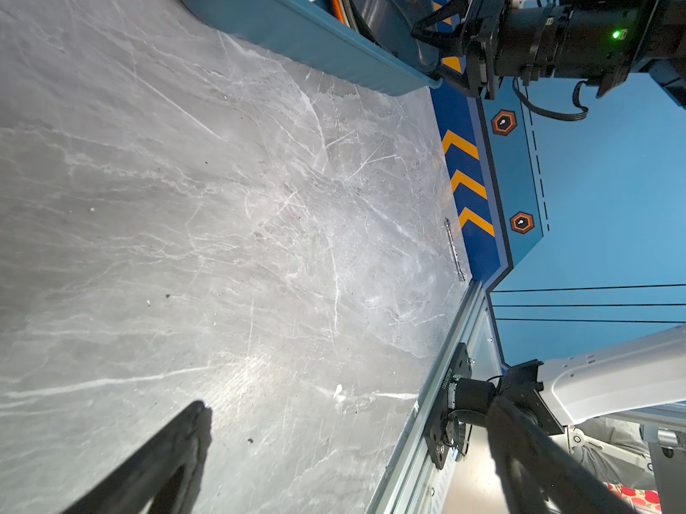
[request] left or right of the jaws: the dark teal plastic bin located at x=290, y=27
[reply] Left.
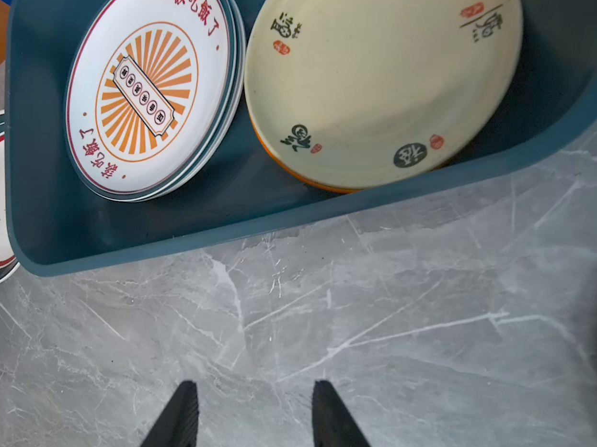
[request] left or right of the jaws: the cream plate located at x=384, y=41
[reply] Right.
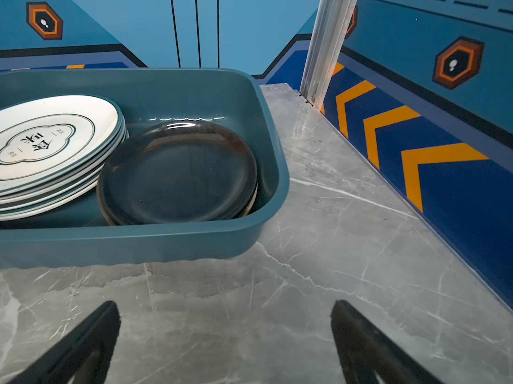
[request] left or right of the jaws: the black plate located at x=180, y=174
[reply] Left.
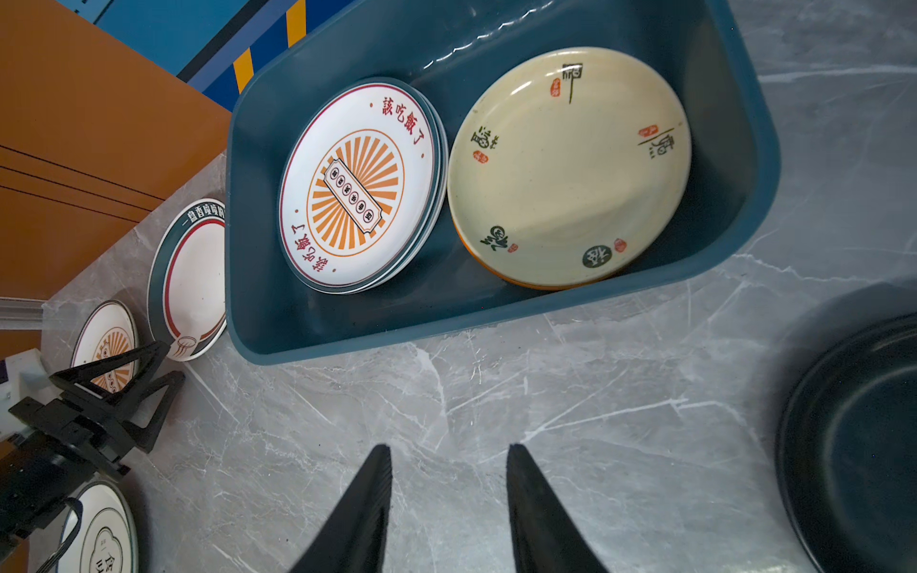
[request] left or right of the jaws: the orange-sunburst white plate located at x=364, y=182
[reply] Left.
